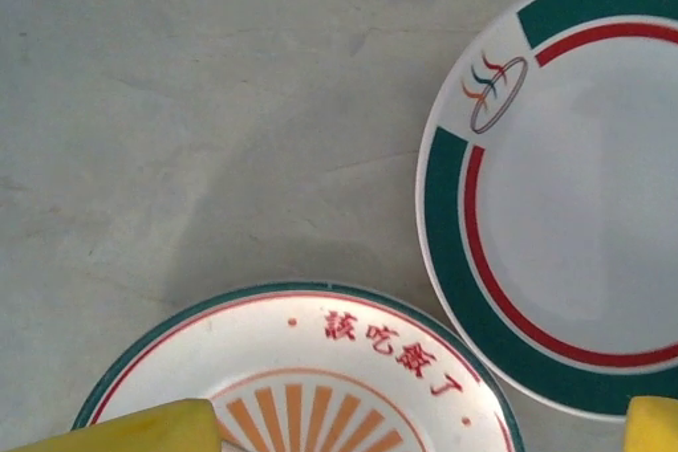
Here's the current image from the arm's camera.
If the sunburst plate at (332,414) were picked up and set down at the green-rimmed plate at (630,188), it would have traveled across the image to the right.
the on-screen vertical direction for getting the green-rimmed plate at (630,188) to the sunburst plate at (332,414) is down
